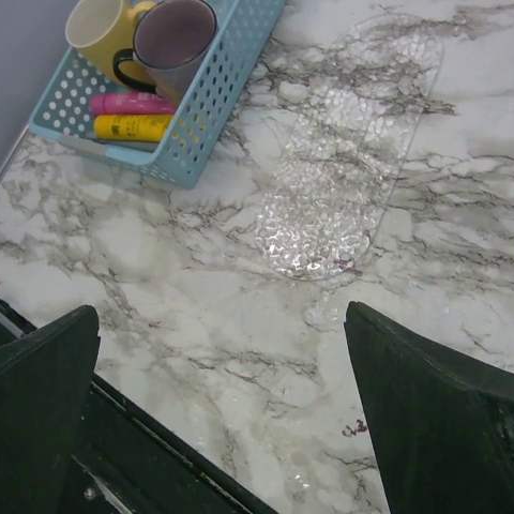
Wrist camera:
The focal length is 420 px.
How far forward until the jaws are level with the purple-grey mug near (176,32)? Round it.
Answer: The purple-grey mug near (176,32): 38 cm.
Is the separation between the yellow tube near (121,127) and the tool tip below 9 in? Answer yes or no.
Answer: No
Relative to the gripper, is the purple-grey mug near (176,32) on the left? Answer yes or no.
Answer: Yes
